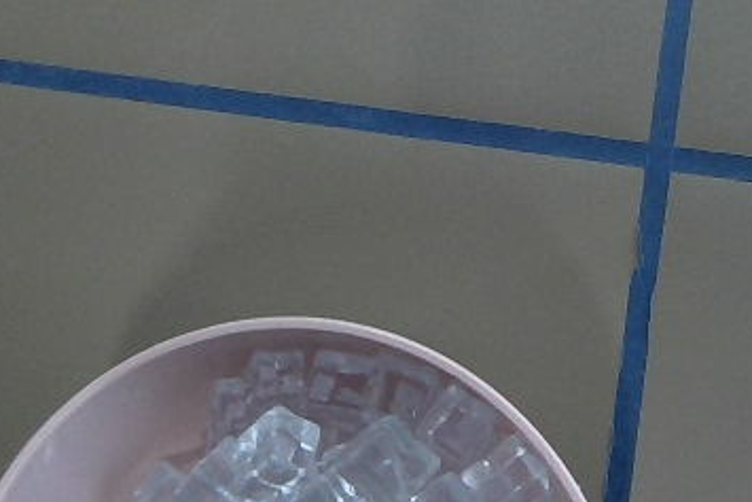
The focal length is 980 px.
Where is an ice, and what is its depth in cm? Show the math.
Location: (456, 426)
Edge pixels: (435, 402), (486, 453)
Size in pixels = √((486 − 435)² + (453 − 402)²) = 72 px
Actual size ≈ 2.3 cm
Distance = focal length × actual size / size in pixels = 980 × 2.3 / 72 = 31.3 cm
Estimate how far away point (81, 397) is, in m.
0.294
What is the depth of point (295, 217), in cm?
39.4
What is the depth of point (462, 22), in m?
0.399
